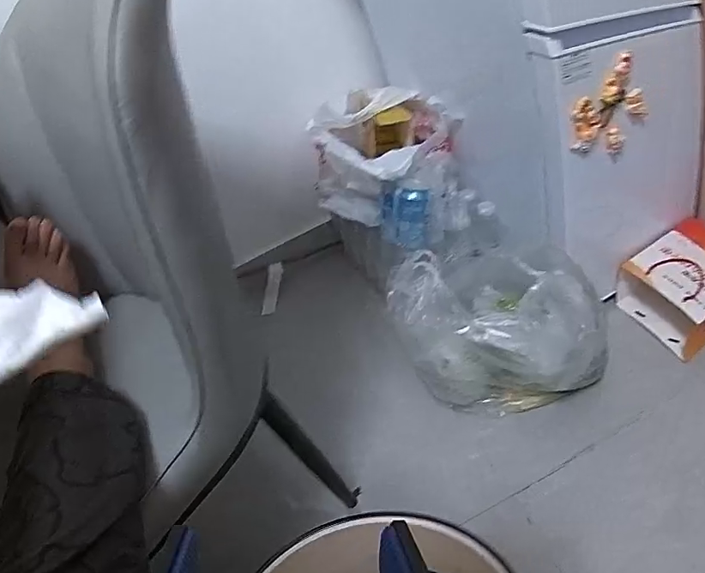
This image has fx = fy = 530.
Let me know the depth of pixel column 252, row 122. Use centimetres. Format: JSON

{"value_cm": 110.7}

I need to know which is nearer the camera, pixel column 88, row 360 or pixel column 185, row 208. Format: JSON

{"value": "pixel column 185, row 208"}

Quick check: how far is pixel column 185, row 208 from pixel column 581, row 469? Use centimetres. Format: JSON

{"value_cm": 72.5}

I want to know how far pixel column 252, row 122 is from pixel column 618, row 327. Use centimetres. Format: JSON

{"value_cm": 86.7}

